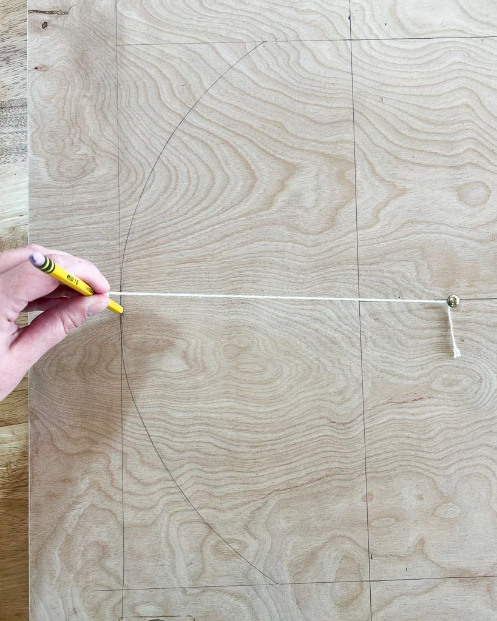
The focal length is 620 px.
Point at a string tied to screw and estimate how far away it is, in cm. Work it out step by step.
Pixel: (448, 301)
Endpoints: (110, 291), (456, 306)
Span in the image = √((456 − 110)² + (306 − 291)²) = 346 px
Real span ≈ 39.0 cm
Depth = focal length × real span / span in the image = 620 × 39.0 / 346 = 69.9 cm
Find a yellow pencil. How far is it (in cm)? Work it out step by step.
Pixel: (68, 278)
Endpoints: (30, 256), (121, 312)
Span in the image = √((121 − 30)² + (312 − 256)²) = 107 px
Real span ≈ 9.7 cm
Depth = focal length × real span / span in the image = 620 × 9.7 / 107 = 56.2 cm
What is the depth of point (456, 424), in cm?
69.8
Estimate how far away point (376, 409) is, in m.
0.70
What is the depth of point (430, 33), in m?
0.72
